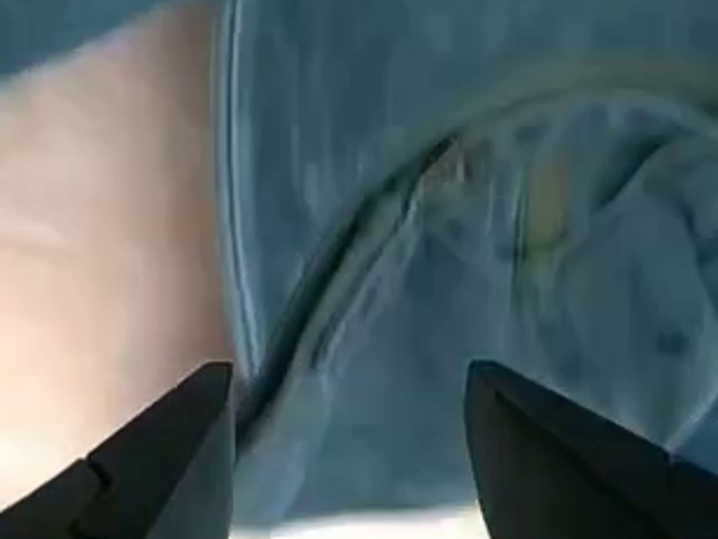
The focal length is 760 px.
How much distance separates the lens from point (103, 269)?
172 millimetres

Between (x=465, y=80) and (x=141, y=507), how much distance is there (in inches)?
5.43

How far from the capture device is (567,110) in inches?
7.33

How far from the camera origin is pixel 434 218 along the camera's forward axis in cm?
19.0

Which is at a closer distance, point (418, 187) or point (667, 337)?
point (418, 187)

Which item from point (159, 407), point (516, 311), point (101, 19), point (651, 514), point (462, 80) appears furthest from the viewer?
point (516, 311)

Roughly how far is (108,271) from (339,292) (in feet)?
0.182

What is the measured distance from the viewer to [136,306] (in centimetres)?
18.2

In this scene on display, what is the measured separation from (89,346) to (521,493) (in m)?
0.126

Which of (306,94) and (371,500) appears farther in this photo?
(371,500)

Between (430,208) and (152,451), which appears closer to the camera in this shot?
(152,451)

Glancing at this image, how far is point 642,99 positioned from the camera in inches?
7.25

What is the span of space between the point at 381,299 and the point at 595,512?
4.81 inches

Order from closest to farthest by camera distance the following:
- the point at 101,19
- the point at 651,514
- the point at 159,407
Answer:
the point at 651,514 → the point at 159,407 → the point at 101,19

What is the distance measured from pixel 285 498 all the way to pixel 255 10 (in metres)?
0.133

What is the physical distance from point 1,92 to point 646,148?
150mm

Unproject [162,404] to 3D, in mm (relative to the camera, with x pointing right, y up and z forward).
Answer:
(-23, -16, 87)

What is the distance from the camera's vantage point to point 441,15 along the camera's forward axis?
0.169m

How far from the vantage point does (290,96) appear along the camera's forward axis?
0.164 m

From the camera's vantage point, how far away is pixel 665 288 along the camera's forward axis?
215mm

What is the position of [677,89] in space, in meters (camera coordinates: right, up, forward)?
(0.073, 0.041, 0.181)

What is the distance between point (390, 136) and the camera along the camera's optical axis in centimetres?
17.7

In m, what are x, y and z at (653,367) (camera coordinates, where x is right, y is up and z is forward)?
(0.083, -0.028, 0.226)
